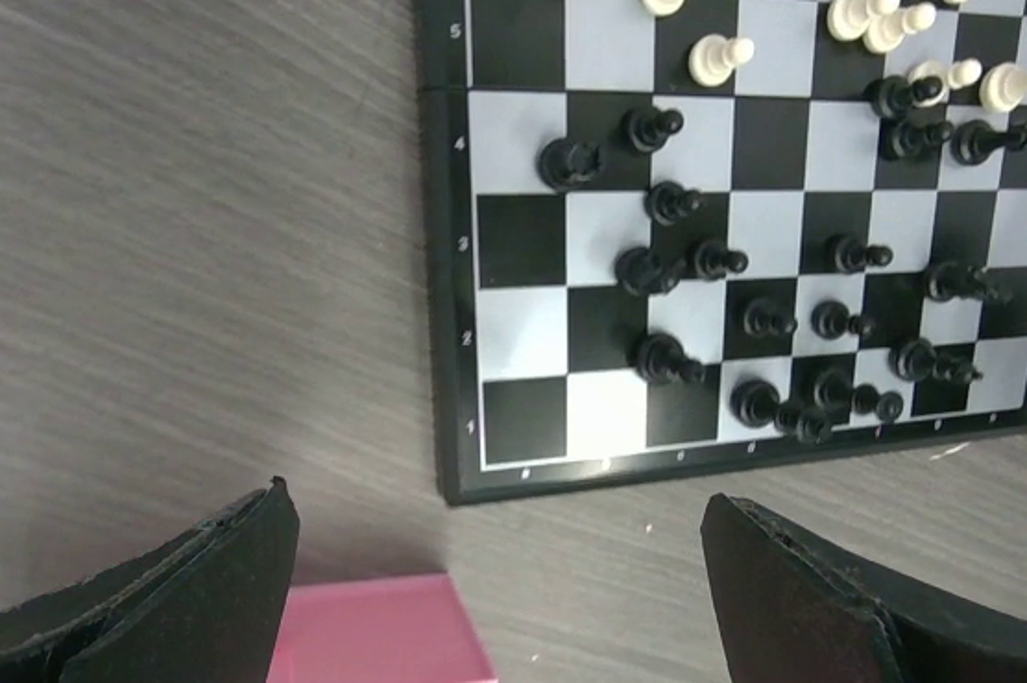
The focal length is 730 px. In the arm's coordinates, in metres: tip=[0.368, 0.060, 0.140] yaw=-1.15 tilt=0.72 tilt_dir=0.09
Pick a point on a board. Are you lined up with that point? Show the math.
Board: at (531, 61)
Where the gripper would land if lowered vertically: (412, 400)
Gap right in the image ≈ 0.037 m
Gap up in the image ≈ 0.113 m
Image right, in the arm's axes = (cos(yaw), sin(yaw)) = (cos(-1.15), sin(-1.15)) = (0.408, -0.913)
Image up, in the arm's axes = (-sin(yaw), cos(yaw)) = (0.913, 0.408)
Move = gap right × image right + gap up × image up = 0.037 × (0.408, -0.913) + 0.113 × (0.913, 0.408) = (0.118, 0.012) m
Goal = tip + move = (0.368, 0.060) + (0.118, 0.012) = (0.486, 0.072) m
Distance to move = √(0.118² + 0.012²) = 0.119 m
Lined up (within 0.02 m)? 0.119 ≥ 0.02, so no
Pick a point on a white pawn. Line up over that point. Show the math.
White pawn: at (715, 54)
Where the gripper would land if lowered vertically: (412, 400)
Gap right in the image ≈ 0.099 m
Gap up in the image ≈ 0.118 m
Image right, in the arm's axes = (cos(yaw), sin(yaw)) = (cos(-1.15), sin(-1.15)) = (0.408, -0.913)
Image up, in the arm's axes = (-sin(yaw), cos(yaw)) = (0.913, 0.408)
Move = gap right × image right + gap up × image up = 0.099 × (0.408, -0.913) + 0.118 × (0.913, 0.408) = (0.148, -0.042) m
Goal = tip + move = (0.368, 0.060) + (0.148, -0.042) = (0.516, 0.018) m
Distance to move = √(0.148² + (-0.042)²) = 0.154 m
Lined up before moving (within 0.02 m)? 0.154 ≥ 0.02, so no
